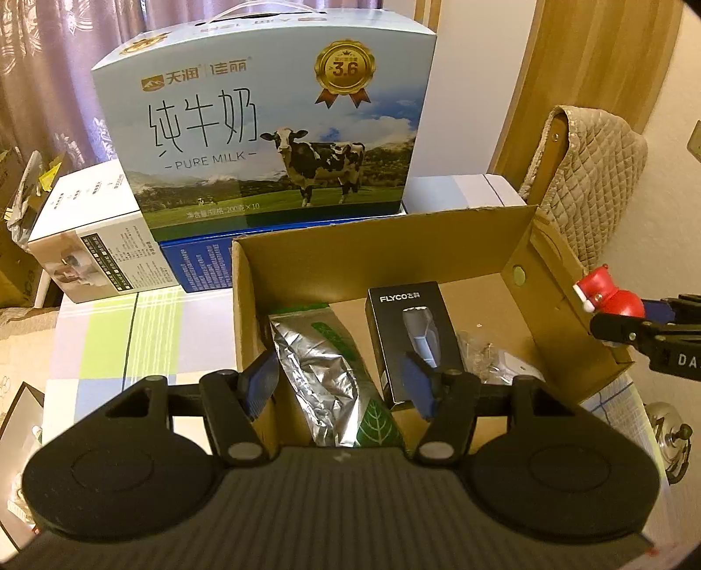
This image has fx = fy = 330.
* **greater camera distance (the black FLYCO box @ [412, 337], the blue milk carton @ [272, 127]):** The black FLYCO box
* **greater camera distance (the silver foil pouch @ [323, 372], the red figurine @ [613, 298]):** The silver foil pouch
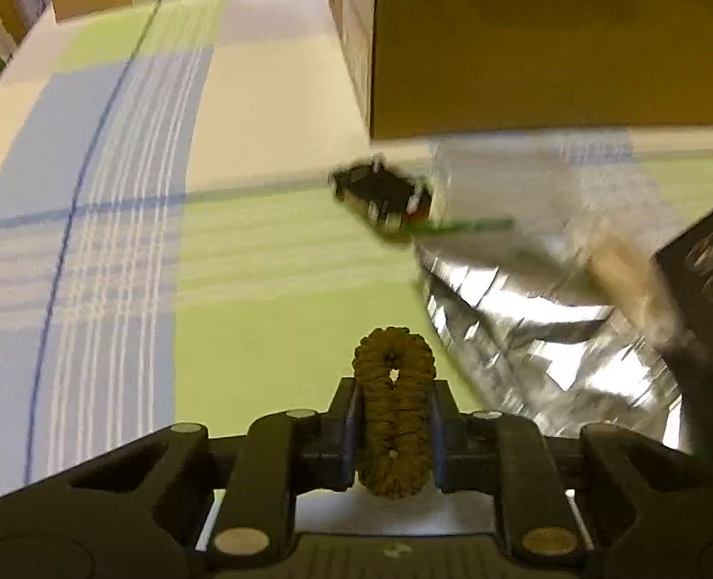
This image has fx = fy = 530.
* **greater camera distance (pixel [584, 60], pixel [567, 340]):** Pixel [584, 60]
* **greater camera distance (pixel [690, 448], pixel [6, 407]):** Pixel [6, 407]
